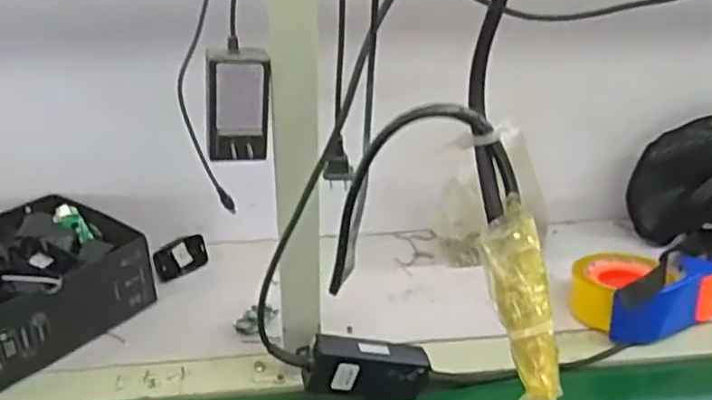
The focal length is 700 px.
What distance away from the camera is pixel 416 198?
3.052ft

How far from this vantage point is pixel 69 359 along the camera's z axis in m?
0.714

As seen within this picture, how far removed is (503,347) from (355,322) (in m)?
0.164

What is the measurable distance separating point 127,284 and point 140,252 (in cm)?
3.9

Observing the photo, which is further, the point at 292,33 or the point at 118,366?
the point at 118,366

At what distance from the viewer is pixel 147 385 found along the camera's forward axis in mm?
681

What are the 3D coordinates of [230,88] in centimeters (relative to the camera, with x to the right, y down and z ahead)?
(-9.7, -8.6, 53.7)

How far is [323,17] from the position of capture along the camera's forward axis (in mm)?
536

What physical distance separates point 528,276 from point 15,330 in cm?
59.5

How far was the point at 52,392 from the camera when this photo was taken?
67.5 cm

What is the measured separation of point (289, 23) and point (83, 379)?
41.8 cm

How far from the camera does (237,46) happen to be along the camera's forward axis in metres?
0.537

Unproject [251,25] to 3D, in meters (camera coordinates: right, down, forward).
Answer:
(-0.080, -0.132, 0.534)

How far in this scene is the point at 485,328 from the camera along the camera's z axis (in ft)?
2.592

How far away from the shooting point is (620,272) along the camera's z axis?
2.611 ft

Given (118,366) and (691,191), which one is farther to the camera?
(691,191)

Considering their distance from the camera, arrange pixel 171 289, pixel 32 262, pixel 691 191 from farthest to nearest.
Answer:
1. pixel 691 191
2. pixel 171 289
3. pixel 32 262

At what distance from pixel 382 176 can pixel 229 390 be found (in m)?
0.378

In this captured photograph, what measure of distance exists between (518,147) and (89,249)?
52.1 centimetres

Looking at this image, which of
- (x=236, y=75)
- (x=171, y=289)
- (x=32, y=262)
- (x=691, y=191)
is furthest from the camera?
(x=691, y=191)

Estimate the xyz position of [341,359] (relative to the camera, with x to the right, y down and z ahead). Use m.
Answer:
(-0.014, 0.148, 0.637)

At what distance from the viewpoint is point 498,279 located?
0.219m

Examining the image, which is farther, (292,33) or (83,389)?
(83,389)
